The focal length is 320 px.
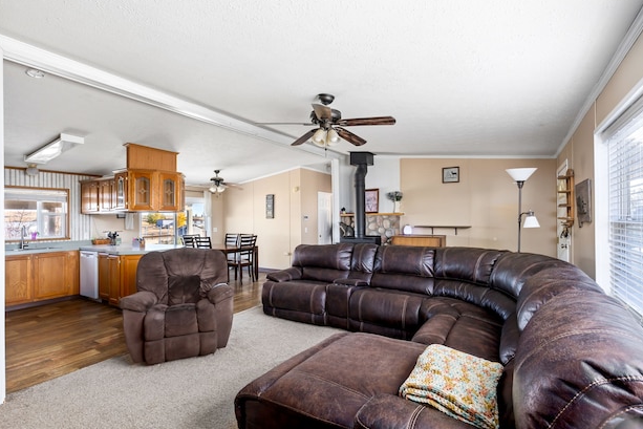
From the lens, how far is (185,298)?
332cm

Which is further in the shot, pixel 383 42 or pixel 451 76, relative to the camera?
pixel 451 76

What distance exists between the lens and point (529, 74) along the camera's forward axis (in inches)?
103

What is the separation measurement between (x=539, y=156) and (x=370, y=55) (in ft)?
15.9

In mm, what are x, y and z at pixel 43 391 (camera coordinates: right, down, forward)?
(-2031, 1296, 2368)

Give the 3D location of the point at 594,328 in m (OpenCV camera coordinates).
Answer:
(0.70, 0.29, 0.83)

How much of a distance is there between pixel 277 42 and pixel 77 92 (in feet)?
6.76

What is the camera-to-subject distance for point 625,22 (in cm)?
188

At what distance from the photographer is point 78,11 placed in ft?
6.25

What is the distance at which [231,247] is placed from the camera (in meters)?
6.80

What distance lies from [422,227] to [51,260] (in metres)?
6.24

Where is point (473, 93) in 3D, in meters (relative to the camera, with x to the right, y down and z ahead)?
(1.43, -1.13, 3.05)

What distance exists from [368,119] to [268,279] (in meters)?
2.47

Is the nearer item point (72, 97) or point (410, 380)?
point (410, 380)

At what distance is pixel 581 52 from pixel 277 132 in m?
3.46

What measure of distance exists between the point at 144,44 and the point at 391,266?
10.6 ft

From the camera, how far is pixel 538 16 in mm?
1866

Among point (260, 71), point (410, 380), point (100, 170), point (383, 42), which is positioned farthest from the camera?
point (100, 170)

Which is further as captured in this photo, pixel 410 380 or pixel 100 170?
pixel 100 170

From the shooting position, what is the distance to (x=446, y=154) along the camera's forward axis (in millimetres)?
6042

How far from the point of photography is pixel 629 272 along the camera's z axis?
2.21 m

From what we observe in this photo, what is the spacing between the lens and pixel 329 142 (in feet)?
11.0

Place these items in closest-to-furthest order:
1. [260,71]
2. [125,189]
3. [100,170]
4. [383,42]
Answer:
[383,42] < [260,71] < [125,189] < [100,170]
